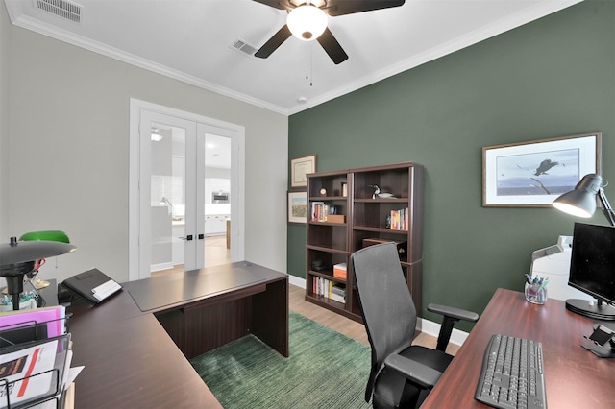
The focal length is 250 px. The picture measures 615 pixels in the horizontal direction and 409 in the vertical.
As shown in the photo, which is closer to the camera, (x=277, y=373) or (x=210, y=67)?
(x=277, y=373)

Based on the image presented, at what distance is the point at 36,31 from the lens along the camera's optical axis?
2221 millimetres

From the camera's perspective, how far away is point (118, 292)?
5.44ft

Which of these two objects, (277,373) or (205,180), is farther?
(205,180)

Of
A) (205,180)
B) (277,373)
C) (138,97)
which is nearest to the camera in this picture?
(277,373)

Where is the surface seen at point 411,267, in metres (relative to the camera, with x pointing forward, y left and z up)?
(2.50, -1.04, -0.63)

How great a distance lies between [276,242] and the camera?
4.13m

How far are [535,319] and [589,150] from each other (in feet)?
4.46

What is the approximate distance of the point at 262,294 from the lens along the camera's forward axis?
7.69 ft

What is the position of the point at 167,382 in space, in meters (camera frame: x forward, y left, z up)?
(0.87, 0.48, -0.62)

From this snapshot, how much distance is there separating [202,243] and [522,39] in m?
3.88

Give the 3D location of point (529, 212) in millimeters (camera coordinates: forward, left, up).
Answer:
(2064, -1828, -67)

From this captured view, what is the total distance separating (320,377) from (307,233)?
1.80m

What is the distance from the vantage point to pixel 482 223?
90.9 inches

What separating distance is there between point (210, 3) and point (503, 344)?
9.49ft

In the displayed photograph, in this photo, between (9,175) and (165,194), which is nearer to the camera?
(9,175)

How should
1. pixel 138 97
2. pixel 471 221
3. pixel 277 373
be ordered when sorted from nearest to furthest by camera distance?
1. pixel 277 373
2. pixel 471 221
3. pixel 138 97

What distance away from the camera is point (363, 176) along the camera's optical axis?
3080 mm

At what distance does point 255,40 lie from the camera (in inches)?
96.8

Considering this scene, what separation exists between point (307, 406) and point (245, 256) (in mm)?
2295

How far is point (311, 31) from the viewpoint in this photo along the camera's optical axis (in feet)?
5.03

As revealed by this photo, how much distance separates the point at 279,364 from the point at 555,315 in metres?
1.90

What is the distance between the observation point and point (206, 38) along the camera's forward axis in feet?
8.00
